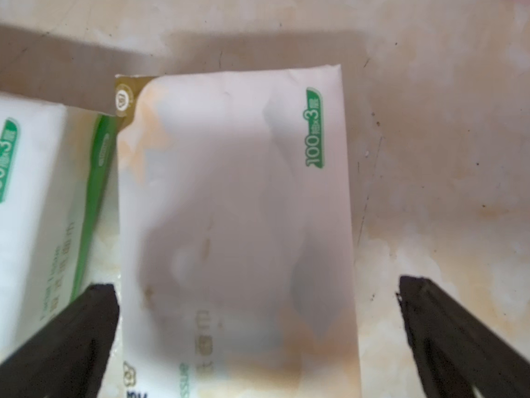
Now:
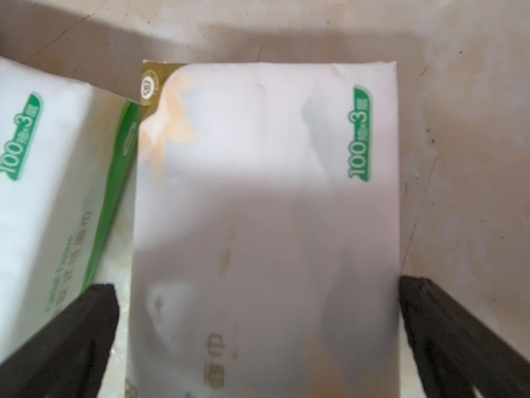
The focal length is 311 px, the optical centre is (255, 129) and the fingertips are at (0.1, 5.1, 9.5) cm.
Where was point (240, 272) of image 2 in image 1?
[220, 256]
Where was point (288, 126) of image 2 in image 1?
[252, 127]
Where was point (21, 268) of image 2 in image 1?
[15, 282]
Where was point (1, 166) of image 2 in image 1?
out of view
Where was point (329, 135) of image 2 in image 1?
[288, 132]
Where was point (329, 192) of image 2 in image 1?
[291, 180]
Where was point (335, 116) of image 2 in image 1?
[292, 116]
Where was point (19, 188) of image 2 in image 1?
[5, 209]
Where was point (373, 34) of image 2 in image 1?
[321, 32]
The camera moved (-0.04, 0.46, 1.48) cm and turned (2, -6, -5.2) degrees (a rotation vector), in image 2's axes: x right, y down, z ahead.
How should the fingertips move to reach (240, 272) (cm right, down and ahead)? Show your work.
Match in image 1: (220, 256)
Lens distortion: small
With the camera's turn undone = (220, 256) rotated by (-2, 6, 5.2) degrees = (240, 265)
Shift in y = 265 - 272 = -7 px, too small to triangulate
Depth ≈ 8.8 cm
Right of the camera ≈ -0.4 cm
Down from the camera ≈ 3.7 cm
Offset = (right, down, depth) - fingertips = (-0.4, 3.7, 8.8) - (0.1, 5.1, 9.5) = (-0.5, -1.4, -0.7) cm
If I closed now, would that point be between the fingertips? maybe
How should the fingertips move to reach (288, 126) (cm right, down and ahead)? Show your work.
Match in image 1: (252, 127)
Lens distortion: small
With the camera's turn undone = (252, 127) rotated by (-2, 6, 5.2) degrees = (284, 139)
Shift in y = 139 - 126 = 13 px
Pixels from centre = 139 - 129 = 10 px
Depth = (focal length * move down - pixels from centre * move ahead) / shift = (311 * 0.46 - 10 * 1.48) / 13 = (143.06 - 14.8) / 13 = 128.26 / 13 = 9.9 cm
Right of the camera = (x - centre x) * depth / focal length = (288 - 255) * 9.9 / 311 = 1.1 cm
Down from the camera = (y - centre y) * depth / focal length = (126 - 129) * 9.9 / 311 = -0.1 cm
Offset = (right, down, depth) - fingertips = (1.1, -0.1, 9.9) - (0.1, 5.1, 9.5) = (1.0, -5.2, 0.4) cm
If I closed now, would that point be between the fingertips? no
